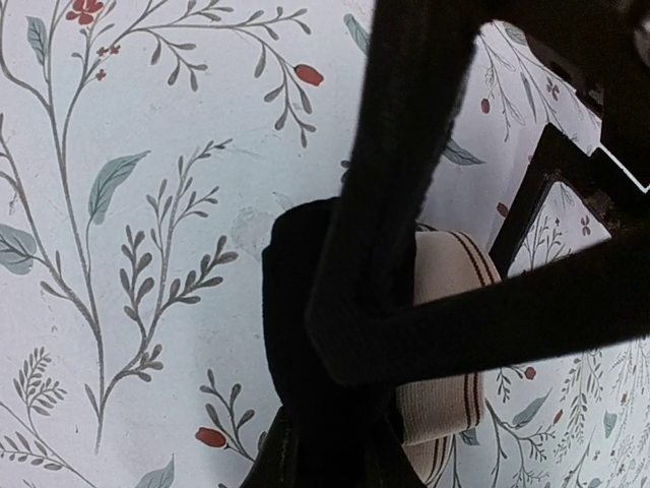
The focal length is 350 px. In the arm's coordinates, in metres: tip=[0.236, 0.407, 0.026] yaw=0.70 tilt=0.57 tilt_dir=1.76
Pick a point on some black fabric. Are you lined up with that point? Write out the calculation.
Black fabric: pixel (341, 431)
Where the gripper would land: (331, 418)
Error right in the picture ≈ -0.004 m
Error up in the picture ≈ 0.006 m (measured parallel to the ground, though from here the point appears below the landing spot)
Picture right, in the arm's axes = (cos(yaw), sin(yaw)) = (cos(0.70), sin(0.70)) = (0.765, 0.644)
Picture up, in the arm's axes = (-sin(yaw), cos(yaw)) = (-0.644, 0.765)
Move = error right × picture right + error up × picture up = -0.004 × (0.765, 0.644) + 0.006 × (-0.644, 0.765) = (-0.007, 0.002) m
New position = tip + move = (0.236, 0.407) + (-0.007, 0.002) = (0.229, 0.409) m
Length of the move = √((-0.007)² + 0.002²) = 0.007 m
Lined up (within 0.02 m)? 0.007 < 0.02, so yes
